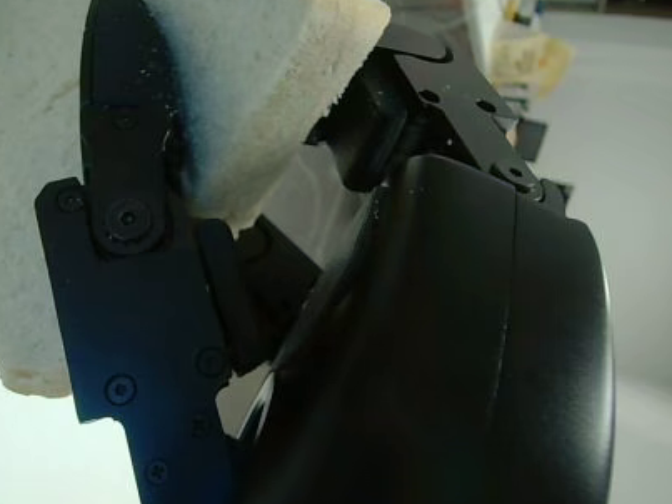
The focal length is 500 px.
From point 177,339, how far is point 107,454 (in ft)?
1.701

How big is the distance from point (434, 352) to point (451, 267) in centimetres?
1.2

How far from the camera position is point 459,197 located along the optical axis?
0.244 feet

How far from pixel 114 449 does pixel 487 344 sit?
0.549m

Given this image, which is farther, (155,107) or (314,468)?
(155,107)

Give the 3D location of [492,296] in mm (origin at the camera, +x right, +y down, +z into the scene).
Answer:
(19, 6, 66)

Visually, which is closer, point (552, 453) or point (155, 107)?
point (552, 453)

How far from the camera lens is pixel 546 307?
68mm

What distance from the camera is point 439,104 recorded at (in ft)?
0.330

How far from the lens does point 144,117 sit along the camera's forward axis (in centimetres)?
7.8

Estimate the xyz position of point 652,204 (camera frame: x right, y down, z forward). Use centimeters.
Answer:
(228.8, -34.0, 407.8)

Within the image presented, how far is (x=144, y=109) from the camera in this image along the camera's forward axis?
3.10 inches

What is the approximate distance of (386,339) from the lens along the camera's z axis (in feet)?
0.194

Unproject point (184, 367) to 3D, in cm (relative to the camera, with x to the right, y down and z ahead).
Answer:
(-2.1, 1.6, 6.8)

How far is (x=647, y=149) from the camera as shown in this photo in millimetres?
4159

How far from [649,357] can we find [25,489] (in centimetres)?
441.0

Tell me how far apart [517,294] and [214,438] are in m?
0.044

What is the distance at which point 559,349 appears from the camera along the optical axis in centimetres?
6.5

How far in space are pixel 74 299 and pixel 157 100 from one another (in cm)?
3.5

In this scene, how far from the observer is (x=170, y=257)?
2.82 inches
